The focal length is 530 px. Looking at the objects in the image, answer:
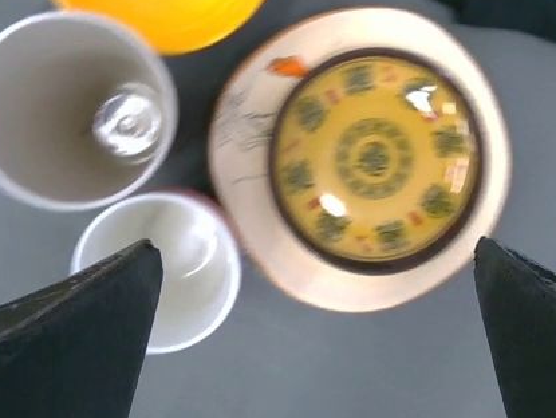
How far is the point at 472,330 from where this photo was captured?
0.402 meters

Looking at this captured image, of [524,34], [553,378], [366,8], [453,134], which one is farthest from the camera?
[524,34]

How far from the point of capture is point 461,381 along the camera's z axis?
1.333 ft

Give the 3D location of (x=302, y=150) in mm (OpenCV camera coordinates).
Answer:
(17, -39, 350)

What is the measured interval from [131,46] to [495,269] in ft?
0.611

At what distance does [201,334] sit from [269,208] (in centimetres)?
10.2

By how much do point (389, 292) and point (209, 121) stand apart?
17.0 centimetres

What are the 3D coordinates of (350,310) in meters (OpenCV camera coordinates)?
(0.049, 0.067, 0.353)

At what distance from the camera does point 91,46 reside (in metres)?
0.268

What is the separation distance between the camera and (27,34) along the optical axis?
0.237m

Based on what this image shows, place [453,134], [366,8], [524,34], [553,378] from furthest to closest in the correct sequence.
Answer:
[524,34]
[453,134]
[366,8]
[553,378]

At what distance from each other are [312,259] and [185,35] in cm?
16.0

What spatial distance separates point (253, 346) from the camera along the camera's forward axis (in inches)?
15.34

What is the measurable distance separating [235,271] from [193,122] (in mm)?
132

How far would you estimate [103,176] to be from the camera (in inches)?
12.26

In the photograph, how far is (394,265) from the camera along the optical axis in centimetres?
35.4

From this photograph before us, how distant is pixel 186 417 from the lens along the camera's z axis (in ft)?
1.284

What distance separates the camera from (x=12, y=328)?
8.9cm

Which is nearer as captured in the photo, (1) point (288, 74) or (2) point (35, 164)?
(2) point (35, 164)

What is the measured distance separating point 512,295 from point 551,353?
0.072ft

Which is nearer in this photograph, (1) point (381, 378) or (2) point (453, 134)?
(2) point (453, 134)

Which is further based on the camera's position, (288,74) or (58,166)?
(288,74)

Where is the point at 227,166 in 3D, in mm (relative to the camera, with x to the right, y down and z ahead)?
(-32, -27, 342)
